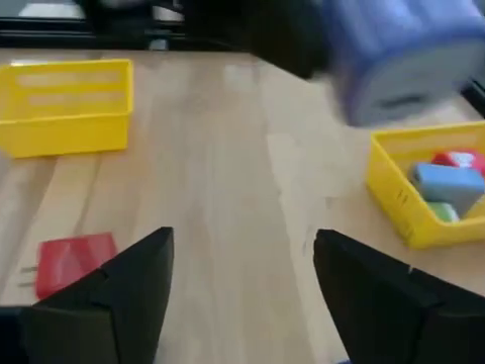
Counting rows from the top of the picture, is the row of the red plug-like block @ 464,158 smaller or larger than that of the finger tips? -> smaller
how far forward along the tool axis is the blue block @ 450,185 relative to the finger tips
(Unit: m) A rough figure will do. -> 0.17 m
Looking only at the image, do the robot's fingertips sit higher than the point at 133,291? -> yes
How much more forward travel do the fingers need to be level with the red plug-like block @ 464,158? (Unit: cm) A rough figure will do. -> 22 cm
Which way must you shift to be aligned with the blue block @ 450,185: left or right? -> right
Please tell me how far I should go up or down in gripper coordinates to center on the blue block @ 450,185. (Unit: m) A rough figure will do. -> 0.05 m down
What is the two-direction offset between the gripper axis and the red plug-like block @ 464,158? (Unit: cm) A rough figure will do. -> 24 cm right / 3 cm down
